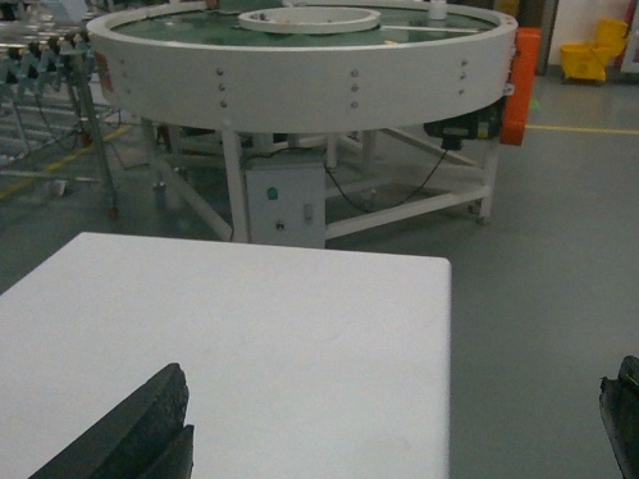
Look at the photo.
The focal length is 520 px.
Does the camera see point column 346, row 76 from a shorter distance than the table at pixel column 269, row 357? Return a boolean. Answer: False
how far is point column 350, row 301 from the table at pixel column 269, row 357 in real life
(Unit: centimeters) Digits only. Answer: 11.4
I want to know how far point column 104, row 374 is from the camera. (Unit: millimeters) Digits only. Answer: 481
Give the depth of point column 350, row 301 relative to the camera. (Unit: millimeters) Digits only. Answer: 553
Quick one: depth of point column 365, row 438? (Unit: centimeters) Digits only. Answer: 39.3
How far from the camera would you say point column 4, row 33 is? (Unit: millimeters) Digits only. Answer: 2201
